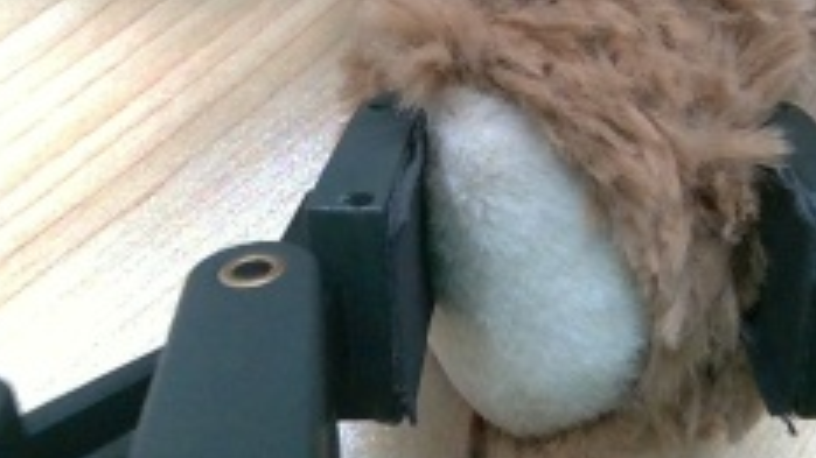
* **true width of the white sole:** 21mm
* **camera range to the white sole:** 83mm
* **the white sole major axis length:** 36mm
